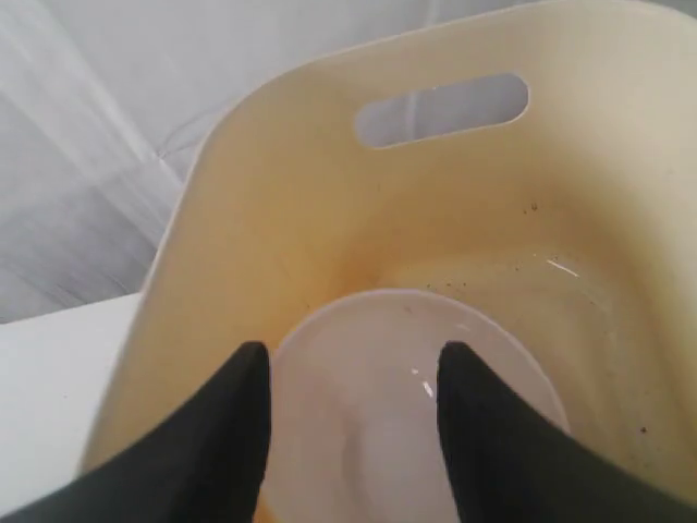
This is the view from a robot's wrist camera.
Operator: What's the camera's distance to pixel <464, 361>? (in inches)
Robot: approximately 4.1 inches
Operator: Say the depth of pixel <39, 109>. (in inches)
Robot: approximately 13.5 inches
Operator: What distance separates pixel <627, 38> from the camera? (in inches)
Robot: approximately 7.4 inches
Operator: distance camera pixel <200, 167>
(in inches)
Robot: approximately 7.8 inches
Operator: How far back from the lens is pixel <655, 69>? (in inches)
Robot: approximately 7.3 inches
Operator: In this image, is pixel <652, 474> over 5.4 inches away from the camera? Write 1 for yes and 0 for no.
Robot: 1
